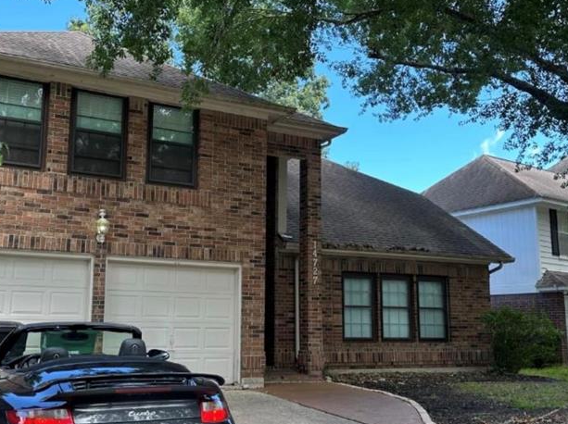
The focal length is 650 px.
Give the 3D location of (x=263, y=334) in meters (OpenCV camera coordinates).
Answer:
(-0.39, 2.34, 12.34)

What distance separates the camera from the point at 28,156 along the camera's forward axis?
1074cm

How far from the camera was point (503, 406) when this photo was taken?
976 cm

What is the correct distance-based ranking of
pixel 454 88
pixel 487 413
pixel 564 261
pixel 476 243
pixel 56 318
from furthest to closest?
pixel 564 261 > pixel 476 243 > pixel 454 88 > pixel 56 318 > pixel 487 413

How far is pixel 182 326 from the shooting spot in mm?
11503

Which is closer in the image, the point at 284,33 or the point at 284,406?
the point at 284,406

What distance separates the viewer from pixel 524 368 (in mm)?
17894

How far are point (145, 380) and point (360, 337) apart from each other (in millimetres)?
11379

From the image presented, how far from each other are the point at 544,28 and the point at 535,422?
833cm

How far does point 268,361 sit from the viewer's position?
14.0 metres

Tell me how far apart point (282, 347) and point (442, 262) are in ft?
17.6

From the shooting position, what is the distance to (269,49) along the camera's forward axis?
43.7 feet

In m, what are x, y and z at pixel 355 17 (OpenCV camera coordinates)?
(1.48, -4.06, 13.71)

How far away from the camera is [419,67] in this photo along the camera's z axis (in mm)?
15357

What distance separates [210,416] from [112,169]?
736cm

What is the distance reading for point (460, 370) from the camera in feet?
54.5

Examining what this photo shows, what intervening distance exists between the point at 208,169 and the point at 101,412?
7888 mm

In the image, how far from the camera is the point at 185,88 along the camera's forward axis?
10.0 meters

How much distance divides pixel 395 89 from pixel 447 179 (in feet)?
37.7

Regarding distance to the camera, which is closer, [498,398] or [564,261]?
[498,398]

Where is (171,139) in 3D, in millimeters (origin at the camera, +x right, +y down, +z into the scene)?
(-2064, -1333, 11951)

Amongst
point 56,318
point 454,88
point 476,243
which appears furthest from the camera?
point 476,243

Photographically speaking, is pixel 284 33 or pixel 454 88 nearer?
pixel 284 33
